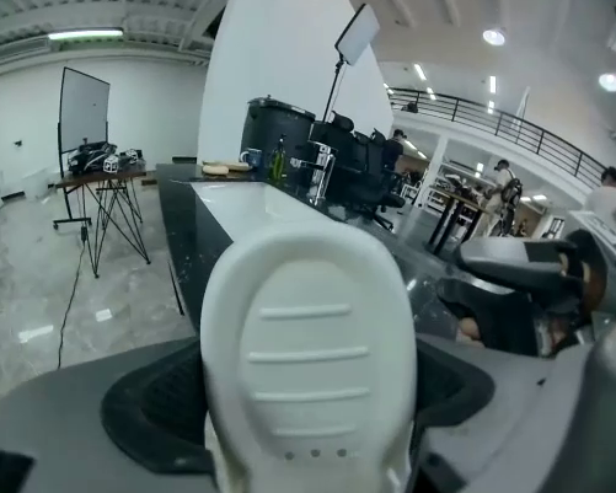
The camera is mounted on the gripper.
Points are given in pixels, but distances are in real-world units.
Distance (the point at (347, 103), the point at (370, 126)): 0.95 metres
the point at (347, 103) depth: 2.43 metres
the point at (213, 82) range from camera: 0.88 metres
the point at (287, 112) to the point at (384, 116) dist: 3.27 metres
